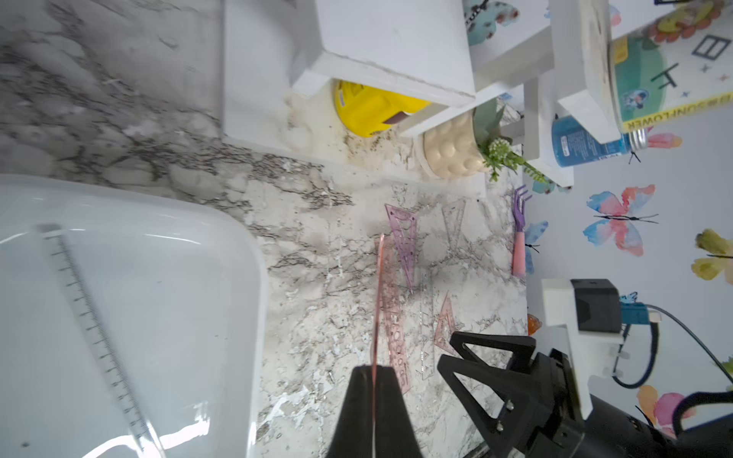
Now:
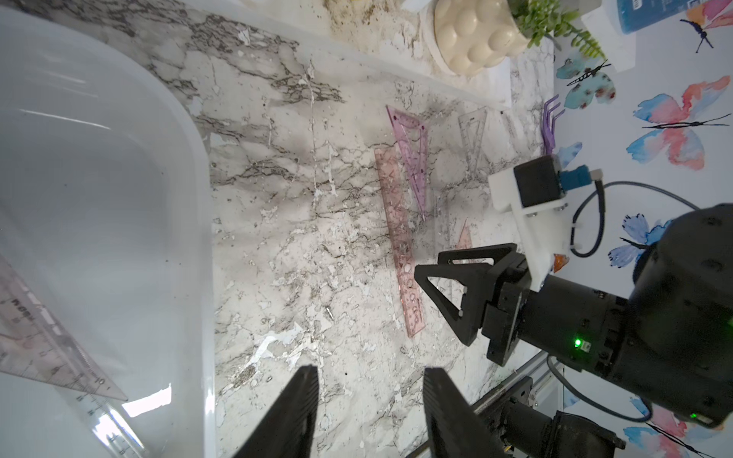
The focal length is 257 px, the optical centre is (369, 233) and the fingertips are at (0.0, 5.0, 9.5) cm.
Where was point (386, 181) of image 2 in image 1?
[382, 263]
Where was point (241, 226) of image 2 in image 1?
[270, 306]
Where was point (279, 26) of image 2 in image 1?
[312, 159]
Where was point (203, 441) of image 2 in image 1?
out of view
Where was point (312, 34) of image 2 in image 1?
[335, 162]
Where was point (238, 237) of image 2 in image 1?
[268, 314]
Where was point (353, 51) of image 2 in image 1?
[362, 170]
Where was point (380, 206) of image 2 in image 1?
[376, 284]
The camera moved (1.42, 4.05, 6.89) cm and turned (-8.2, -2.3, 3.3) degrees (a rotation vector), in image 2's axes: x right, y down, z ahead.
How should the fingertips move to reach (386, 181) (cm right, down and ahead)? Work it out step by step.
In image 1: (382, 263)
Lens distortion: small, but non-square pixels can throw off triangulation
Estimated depth ≈ 28.4 cm
Right of the camera ≈ 1.9 cm
Down from the camera ≈ -5.4 cm
Offset = (right, down, depth) − fingertips = (1.9, -5.4, 28.4) − (0.0, 5.0, 9.5) = (1.9, -10.4, 18.9) cm
Would the fingertips close on that exact spot? no
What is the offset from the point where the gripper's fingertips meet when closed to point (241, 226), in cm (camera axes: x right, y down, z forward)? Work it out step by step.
In image 1: (270, 306)
Lens distortion: small
Without the rotation = (270, 306) rotated by (8.2, 2.3, -3.3) degrees = (288, 272)
Shift in x = 288 − 241 = 47 px
Pixels from centre = 288 − 369 = -81 px
Depth = (focal length × move right − pixels from centre × move ahead) / shift = (257 × 1.42 − (-81) × 6.89) / 47 = (364.94 − (-558.09)) / 47 = 923.03 / 47 = 19.6 cm
Right of the camera = (x − centre x) × depth / focal length = (241 − 369) × 19.6 / 257 = -9.8 cm
Down from the camera = (y − centre y) × depth / focal length = (226 − 233) × 19.6 / 257 = -0.5 cm
Offset = (right, down, depth) − fingertips = (-9.8, -0.5, 19.6) − (0.0, 5.0, 9.5) = (-9.8, -5.5, 10.1) cm
Would the fingertips close on that exact spot? no
